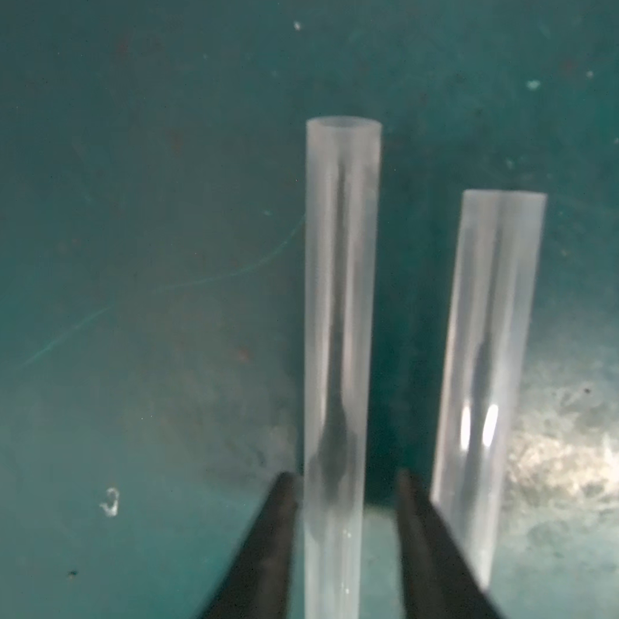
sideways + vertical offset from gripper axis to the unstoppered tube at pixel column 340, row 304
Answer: 2 mm to the left, 45 mm up
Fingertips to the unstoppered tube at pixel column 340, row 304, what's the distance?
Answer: approximately 47 mm
